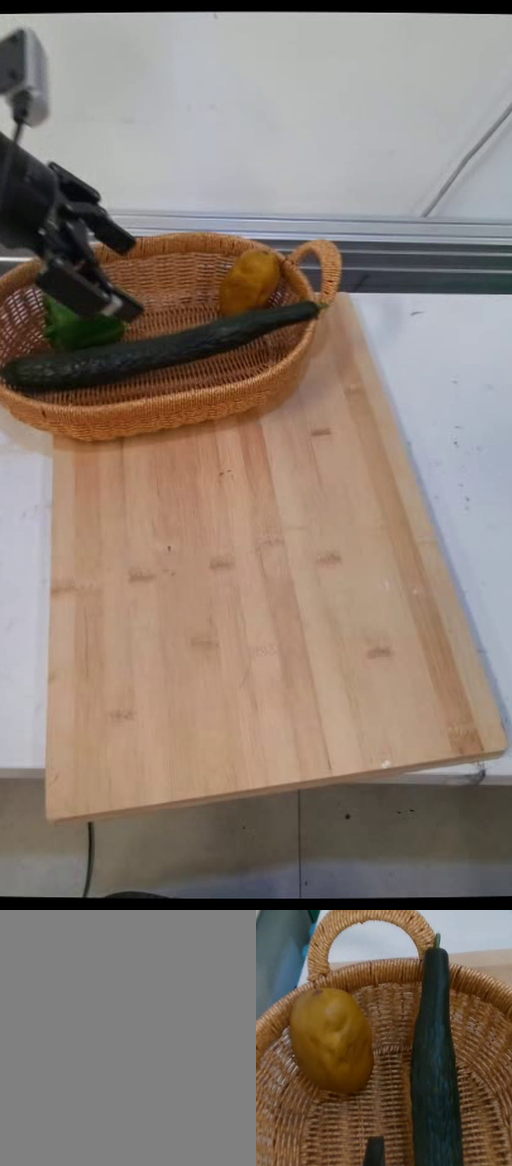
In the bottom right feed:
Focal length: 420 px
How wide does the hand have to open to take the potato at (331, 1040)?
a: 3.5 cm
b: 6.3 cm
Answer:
b
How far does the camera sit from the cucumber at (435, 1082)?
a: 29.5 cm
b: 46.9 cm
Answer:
a
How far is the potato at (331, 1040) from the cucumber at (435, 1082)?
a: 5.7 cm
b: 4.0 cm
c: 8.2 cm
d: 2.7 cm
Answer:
c
